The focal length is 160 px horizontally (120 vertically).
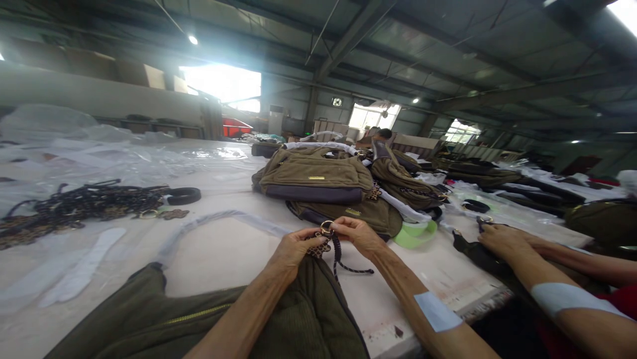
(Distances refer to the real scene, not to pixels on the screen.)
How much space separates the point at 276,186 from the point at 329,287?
295 mm

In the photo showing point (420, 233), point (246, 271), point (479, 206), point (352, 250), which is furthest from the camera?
point (479, 206)

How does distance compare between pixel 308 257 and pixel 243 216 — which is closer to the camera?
pixel 308 257

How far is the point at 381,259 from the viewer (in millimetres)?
280

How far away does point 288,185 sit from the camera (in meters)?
0.416

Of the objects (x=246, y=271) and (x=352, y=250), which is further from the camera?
(x=352, y=250)

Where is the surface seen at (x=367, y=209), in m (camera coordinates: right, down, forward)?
(0.139, 0.119, 0.449)

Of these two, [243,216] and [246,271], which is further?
[243,216]

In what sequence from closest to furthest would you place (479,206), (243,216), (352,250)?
(352,250), (243,216), (479,206)

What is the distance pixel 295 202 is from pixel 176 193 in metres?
0.392

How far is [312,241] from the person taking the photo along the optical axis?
28.1cm

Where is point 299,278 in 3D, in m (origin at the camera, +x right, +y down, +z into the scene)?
(-0.036, 0.231, 0.270)

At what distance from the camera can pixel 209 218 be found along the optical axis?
417 mm

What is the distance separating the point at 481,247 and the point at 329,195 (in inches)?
18.38

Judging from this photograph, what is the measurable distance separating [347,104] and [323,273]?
26.504ft

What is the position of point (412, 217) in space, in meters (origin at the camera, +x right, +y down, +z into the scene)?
(0.271, 0.154, 0.454)

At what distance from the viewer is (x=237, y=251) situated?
13.16 inches

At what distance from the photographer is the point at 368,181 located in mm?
435

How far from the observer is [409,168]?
1287 millimetres

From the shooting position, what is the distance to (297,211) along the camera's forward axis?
0.416 meters

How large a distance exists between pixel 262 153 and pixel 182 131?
5.558 feet

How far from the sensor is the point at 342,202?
16.20 inches

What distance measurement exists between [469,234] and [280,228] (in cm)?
64.5
